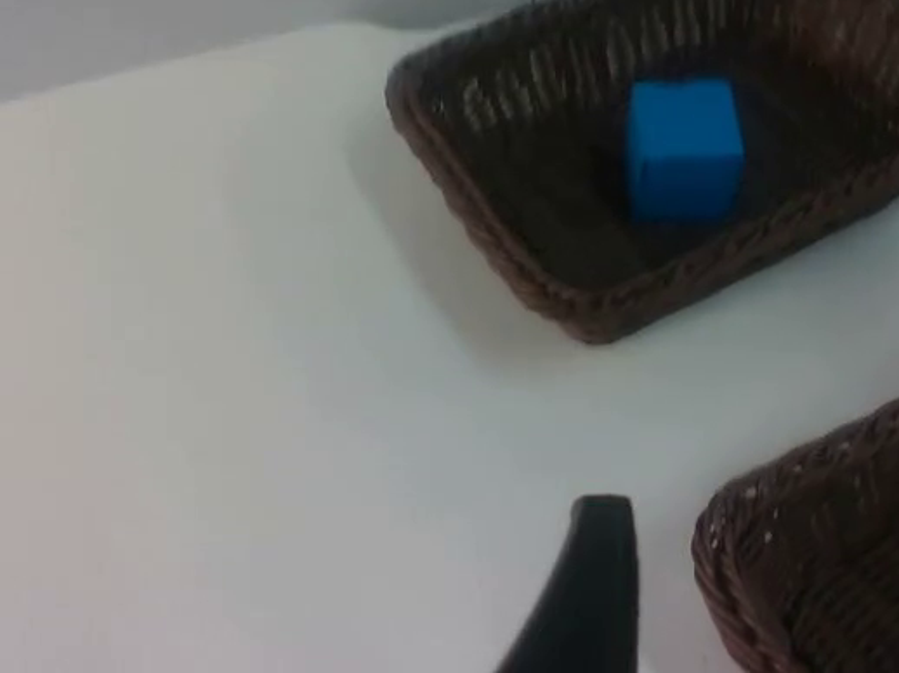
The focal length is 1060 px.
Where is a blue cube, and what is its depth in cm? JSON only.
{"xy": [681, 148], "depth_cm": 51.5}
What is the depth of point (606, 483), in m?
0.485
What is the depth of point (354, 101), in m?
0.632
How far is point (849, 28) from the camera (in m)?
0.616
